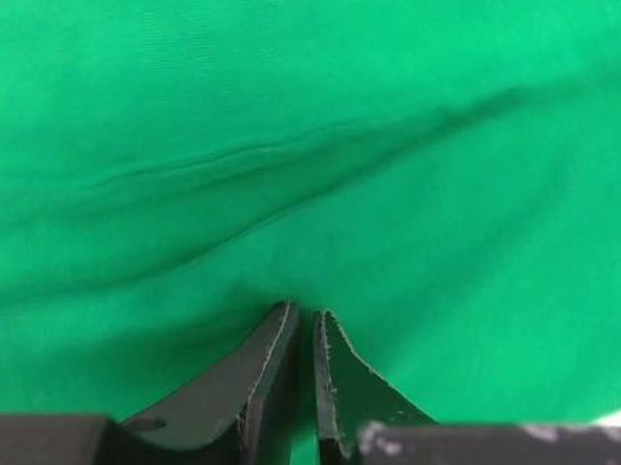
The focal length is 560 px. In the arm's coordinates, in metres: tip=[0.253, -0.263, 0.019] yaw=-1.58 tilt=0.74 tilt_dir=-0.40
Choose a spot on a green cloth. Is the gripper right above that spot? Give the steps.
Green cloth: pixel (478, 132)
Where the gripper would land: (303, 320)
Gap right in the image ~ 0.051 m
Gap up in the image ~ 0.049 m
Image right, in the arm's axes = (cos(yaw), sin(yaw)) = (cos(-1.58), sin(-1.58)) = (-0.009, -1.000)
Image up, in the arm's axes = (-sin(yaw), cos(yaw)) = (1.000, -0.009)
Move = gap right * image right + gap up * image up = 0.051 * (-0.009, -1.000) + 0.049 * (1.000, -0.009) = (0.049, -0.051) m
Target = tip + move = (0.253, -0.263) + (0.049, -0.051) = (0.302, -0.314) m
Length of the move = sqrt(0.049**2 + (-0.051)**2) = 0.071 m
Lined up (within 0.02 m)? 0.071 >= 0.02, so no
